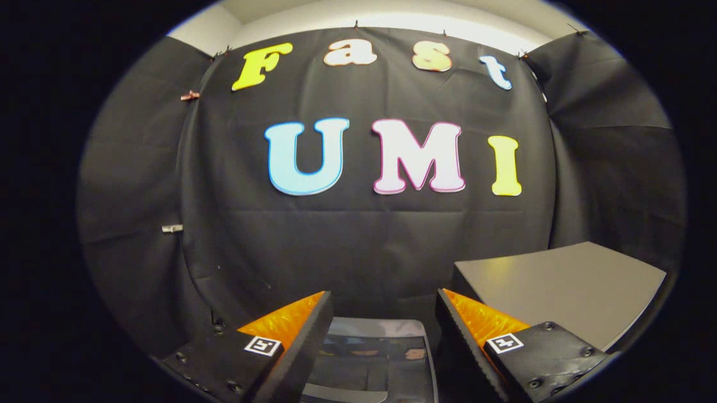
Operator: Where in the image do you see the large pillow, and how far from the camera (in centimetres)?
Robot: can't see any large pillow
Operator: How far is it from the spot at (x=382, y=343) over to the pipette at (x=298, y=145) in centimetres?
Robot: no pipette in this image
